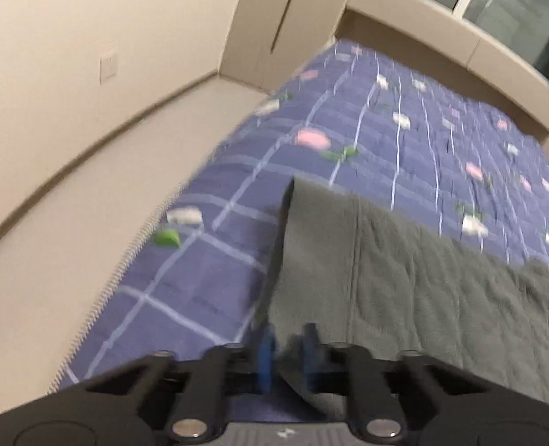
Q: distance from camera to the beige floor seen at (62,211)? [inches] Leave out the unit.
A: 34.3
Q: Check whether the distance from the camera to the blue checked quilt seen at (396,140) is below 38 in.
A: Yep.
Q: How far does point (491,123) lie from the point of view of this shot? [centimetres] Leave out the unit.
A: 97.1
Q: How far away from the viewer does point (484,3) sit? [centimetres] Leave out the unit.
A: 158.1
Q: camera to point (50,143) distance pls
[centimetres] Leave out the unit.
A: 81.7
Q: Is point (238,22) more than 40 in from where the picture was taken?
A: Yep.
